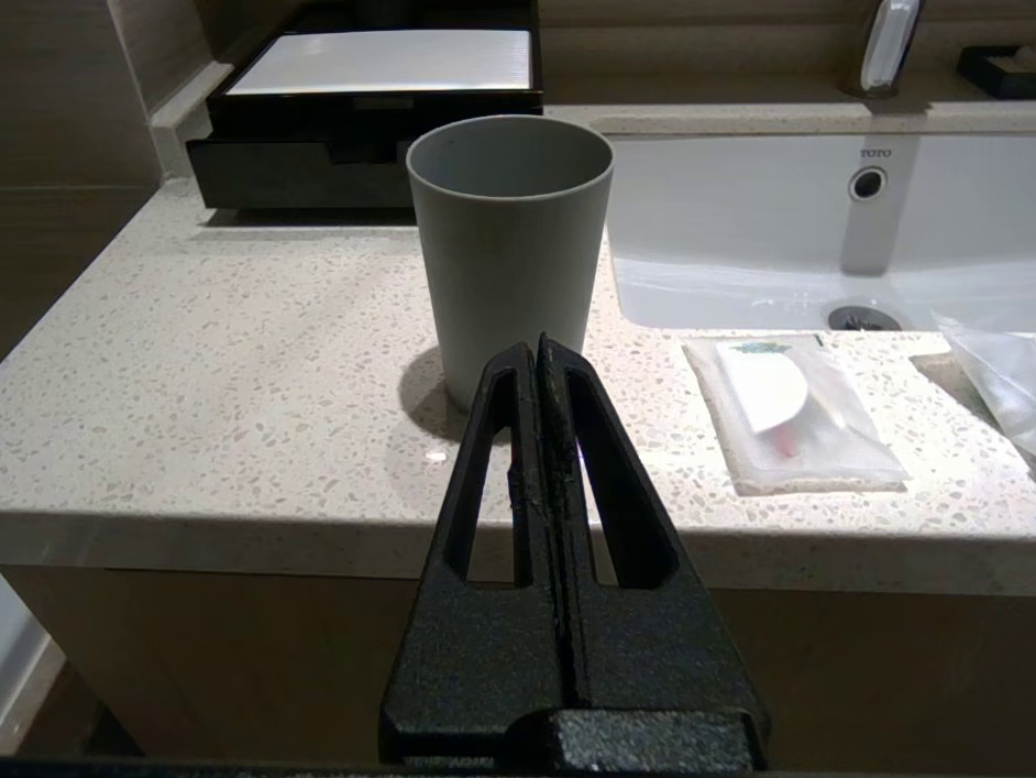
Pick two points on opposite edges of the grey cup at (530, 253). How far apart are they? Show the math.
Real size ≈ 6.5 cm
Opposite edges: (426, 272), (600, 241)
Apparent size = √((600 - 426)² + (272 - 241)²) = 177 px
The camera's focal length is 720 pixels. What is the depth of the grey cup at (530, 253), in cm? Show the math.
Distance from the camera = focal length × real size / apparent size = 720 × 6.5 / 177 = 26.4 cm
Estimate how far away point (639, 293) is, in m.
0.624
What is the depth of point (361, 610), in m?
0.326
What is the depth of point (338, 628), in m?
0.343
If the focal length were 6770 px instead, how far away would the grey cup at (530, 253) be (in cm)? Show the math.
Distance from the camera = focal length × real size / apparent size = 6770 × 6.5 / 177 = 248.6 cm
